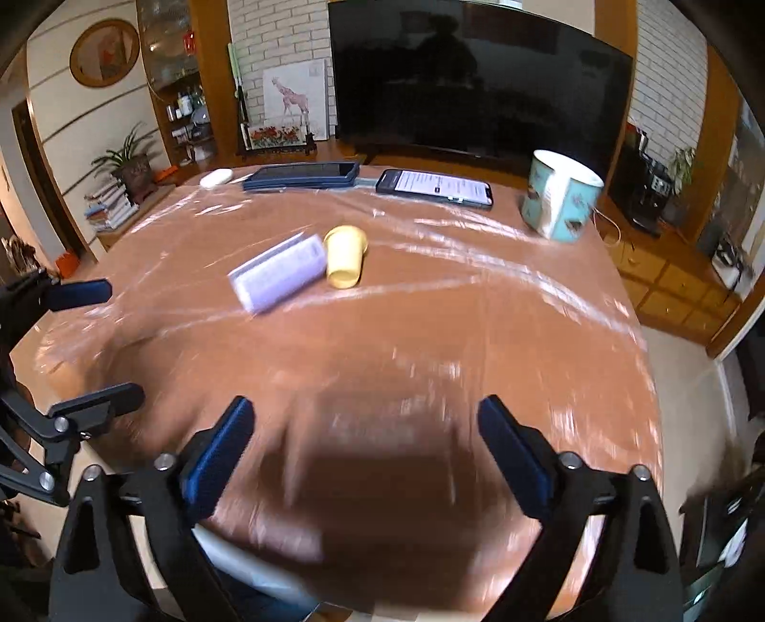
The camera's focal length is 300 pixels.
> For a 0.06 m opening, is the yellow cup narrow enough? True or false?
True
> Farther one, the TV or the teal mug?
The TV
> Of the phone at [420, 184] and the yellow cup, which one is farther from the camera?
The phone
> What's the straight distance from the teal mug at [564, 191] over to the phone at [420, 184]?
0.180 m
